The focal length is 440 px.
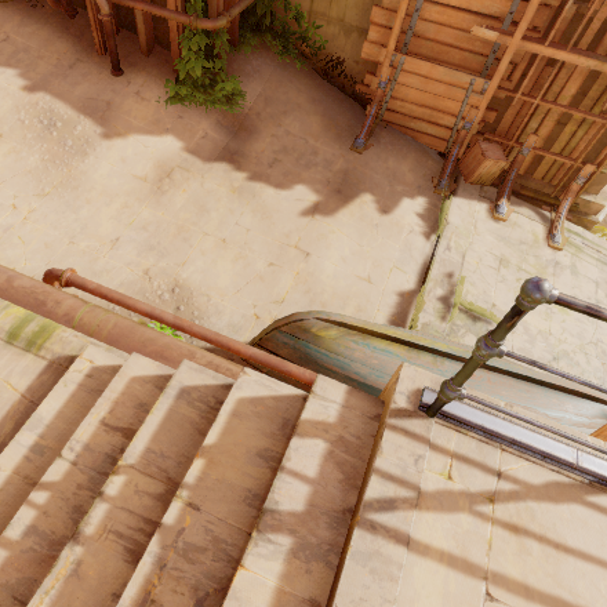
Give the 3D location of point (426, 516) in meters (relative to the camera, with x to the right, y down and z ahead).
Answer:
(0.58, 1.01, 2.08)

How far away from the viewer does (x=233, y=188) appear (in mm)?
7886

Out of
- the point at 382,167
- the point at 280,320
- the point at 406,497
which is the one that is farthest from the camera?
the point at 382,167

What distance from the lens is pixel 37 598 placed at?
2.17 metres

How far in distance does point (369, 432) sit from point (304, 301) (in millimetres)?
4512

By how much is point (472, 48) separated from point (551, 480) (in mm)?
8620

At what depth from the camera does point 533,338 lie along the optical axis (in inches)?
307

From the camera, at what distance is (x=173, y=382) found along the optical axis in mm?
3019

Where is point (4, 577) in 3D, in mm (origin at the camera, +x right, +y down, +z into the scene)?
(-1750, 1604, 2384)

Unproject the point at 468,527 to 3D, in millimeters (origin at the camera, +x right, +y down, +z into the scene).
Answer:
(766, 1057, 2081)

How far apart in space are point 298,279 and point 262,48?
5.48m

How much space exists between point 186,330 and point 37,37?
24.1 feet

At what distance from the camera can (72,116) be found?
25.5 feet

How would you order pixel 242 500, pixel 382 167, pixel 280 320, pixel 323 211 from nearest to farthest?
pixel 242 500 < pixel 280 320 < pixel 323 211 < pixel 382 167

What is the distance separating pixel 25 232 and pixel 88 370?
4.26 m

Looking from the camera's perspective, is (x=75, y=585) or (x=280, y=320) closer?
(x=75, y=585)

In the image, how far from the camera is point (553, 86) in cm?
867

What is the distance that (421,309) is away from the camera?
714 cm

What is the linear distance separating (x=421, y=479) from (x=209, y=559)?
3.81 feet

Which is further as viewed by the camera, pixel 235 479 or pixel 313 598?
pixel 235 479

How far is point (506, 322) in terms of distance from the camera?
1.81 meters

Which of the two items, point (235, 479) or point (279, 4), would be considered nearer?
point (235, 479)

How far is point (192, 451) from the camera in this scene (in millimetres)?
2756
